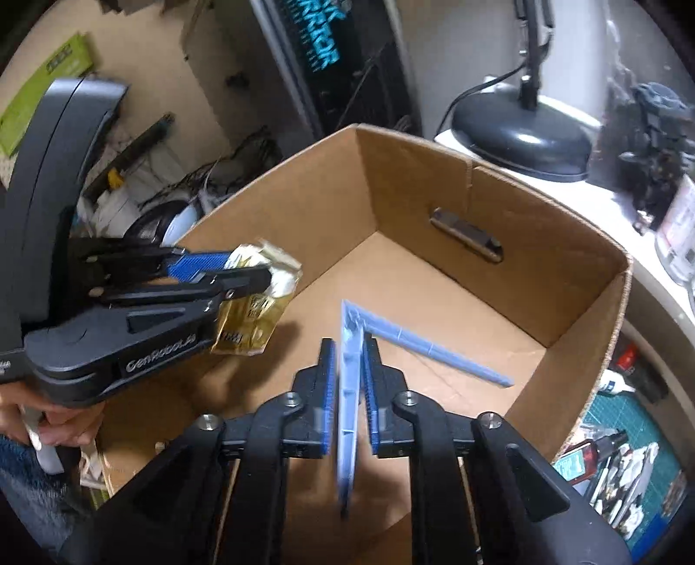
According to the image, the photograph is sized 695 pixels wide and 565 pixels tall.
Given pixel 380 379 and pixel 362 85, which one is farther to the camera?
pixel 362 85

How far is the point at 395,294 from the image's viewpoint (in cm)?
29.6

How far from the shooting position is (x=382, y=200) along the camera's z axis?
0.299 metres

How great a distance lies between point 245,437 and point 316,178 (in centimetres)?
23.6

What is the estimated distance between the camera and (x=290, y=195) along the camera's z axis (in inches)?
9.53

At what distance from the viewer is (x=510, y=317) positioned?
23.6 cm

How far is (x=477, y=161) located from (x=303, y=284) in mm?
234

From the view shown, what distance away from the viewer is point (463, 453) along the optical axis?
6.1 centimetres

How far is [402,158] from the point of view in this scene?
0.224 m

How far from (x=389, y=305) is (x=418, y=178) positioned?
0.137 metres

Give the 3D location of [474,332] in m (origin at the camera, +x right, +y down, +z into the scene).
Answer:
(0.131, 0.054, 0.247)

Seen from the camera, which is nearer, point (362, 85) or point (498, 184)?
point (498, 184)

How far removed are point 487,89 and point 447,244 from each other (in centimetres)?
18.2

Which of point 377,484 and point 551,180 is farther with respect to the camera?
point 377,484

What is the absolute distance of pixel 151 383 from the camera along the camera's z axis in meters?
0.212

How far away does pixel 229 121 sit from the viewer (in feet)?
2.003

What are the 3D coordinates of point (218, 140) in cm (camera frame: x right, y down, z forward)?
(-38.2, -42.2, 66.6)
